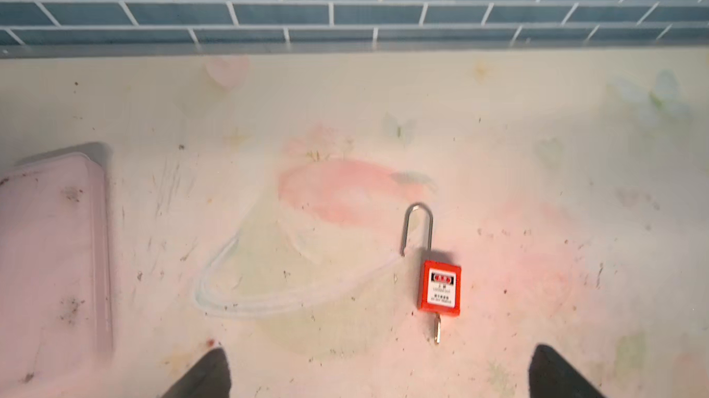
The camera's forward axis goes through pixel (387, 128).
How is the small padlock positioned relative to the gripper's fingertips? Answer with x, y, z in centimetres, where the camera axes are x right, y down, z forward. [6.3, 7.6, 24.9]
